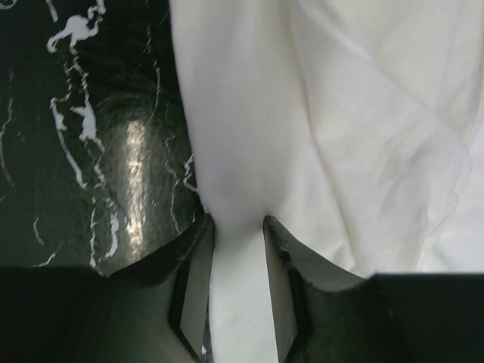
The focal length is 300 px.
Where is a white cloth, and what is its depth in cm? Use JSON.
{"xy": [333, 117], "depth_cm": 13.8}
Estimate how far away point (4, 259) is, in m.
0.155
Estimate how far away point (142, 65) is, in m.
0.129
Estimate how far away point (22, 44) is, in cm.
12.3
